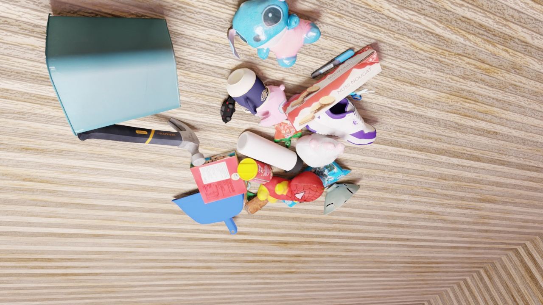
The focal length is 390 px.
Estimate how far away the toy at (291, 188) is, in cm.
128.0
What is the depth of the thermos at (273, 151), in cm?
119.2
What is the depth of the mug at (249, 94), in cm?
95.0
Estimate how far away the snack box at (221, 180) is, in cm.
121.2
